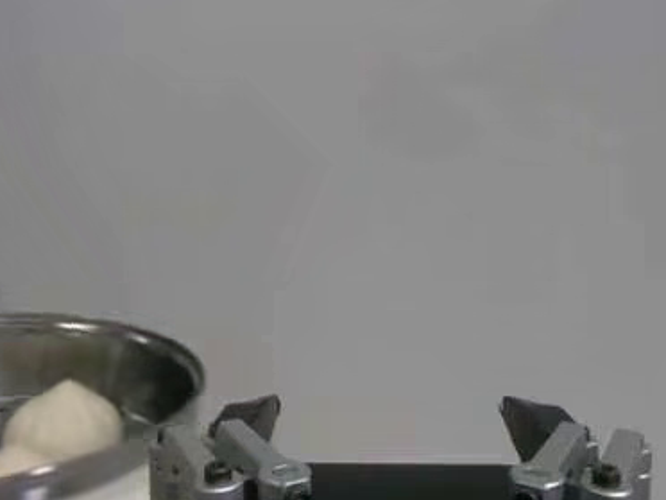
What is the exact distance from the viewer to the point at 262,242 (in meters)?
0.645

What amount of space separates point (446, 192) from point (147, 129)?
41.2cm

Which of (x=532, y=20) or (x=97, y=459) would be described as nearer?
(x=97, y=459)

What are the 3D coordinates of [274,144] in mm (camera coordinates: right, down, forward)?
(-60, -109, 629)

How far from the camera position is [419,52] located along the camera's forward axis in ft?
1.738

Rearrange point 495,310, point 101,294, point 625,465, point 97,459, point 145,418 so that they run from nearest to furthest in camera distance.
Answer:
point 625,465 < point 97,459 < point 145,418 < point 495,310 < point 101,294

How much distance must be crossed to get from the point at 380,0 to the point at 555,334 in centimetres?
33.7

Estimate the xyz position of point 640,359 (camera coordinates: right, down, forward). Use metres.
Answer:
(0.230, 0.082, 0.429)

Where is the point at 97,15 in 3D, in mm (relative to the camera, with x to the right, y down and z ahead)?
(-305, -304, 797)

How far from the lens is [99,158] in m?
0.811

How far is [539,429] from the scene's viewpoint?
0.626ft

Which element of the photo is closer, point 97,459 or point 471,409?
point 97,459

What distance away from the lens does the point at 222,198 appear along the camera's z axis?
2.221ft

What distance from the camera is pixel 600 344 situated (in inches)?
17.52

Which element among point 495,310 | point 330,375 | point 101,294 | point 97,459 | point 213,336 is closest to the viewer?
point 97,459

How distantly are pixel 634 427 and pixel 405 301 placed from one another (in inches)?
8.46

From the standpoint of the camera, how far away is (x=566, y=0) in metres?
0.457

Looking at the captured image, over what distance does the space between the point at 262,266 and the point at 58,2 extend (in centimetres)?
50.8

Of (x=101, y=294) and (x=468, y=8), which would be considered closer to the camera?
(x=468, y=8)

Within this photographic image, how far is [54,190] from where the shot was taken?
0.876 metres

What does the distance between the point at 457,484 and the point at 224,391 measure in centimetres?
56.8

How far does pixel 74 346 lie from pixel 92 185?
39.2 centimetres

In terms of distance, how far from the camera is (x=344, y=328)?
0.585m
